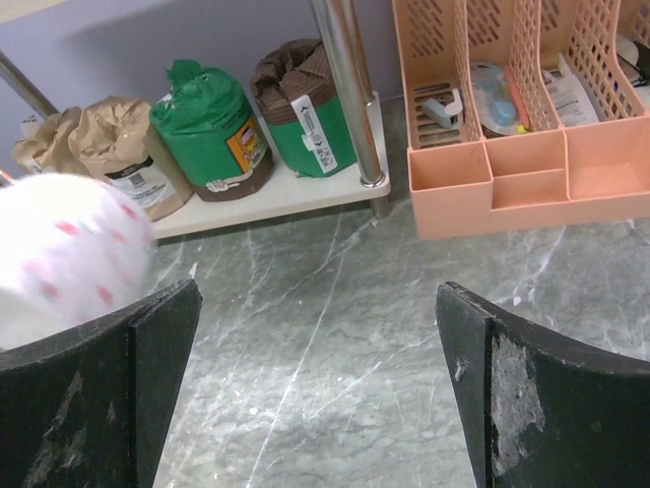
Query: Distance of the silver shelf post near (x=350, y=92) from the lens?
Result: It's roughly 0.375 m from the lens.
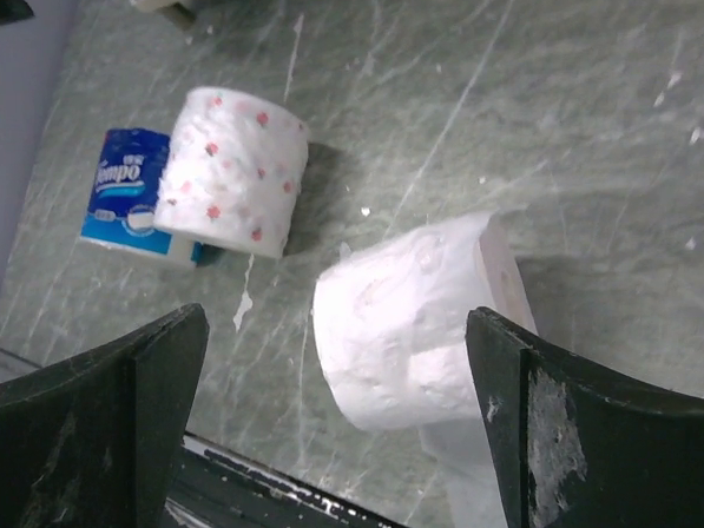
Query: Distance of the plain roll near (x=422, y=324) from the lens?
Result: It's roughly 0.224 m from the lens.
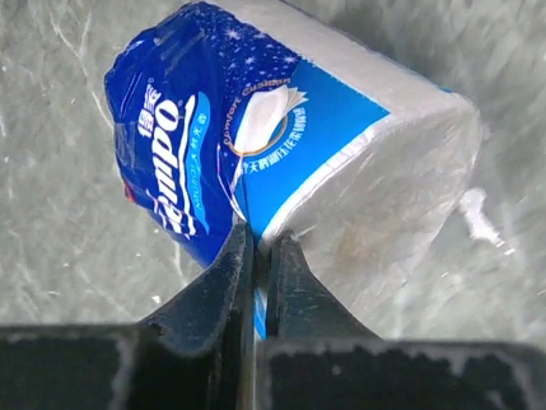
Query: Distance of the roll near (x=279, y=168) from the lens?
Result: It's roughly 0.135 m from the lens.
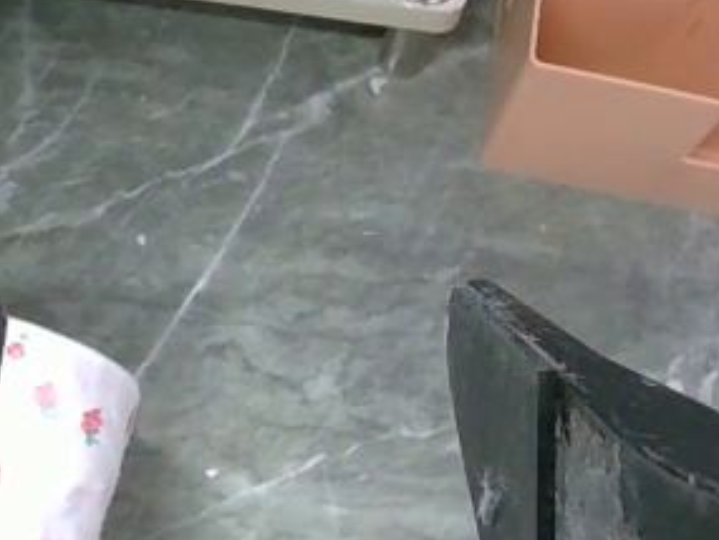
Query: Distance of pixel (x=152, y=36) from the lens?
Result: It's roughly 0.484 m from the lens.
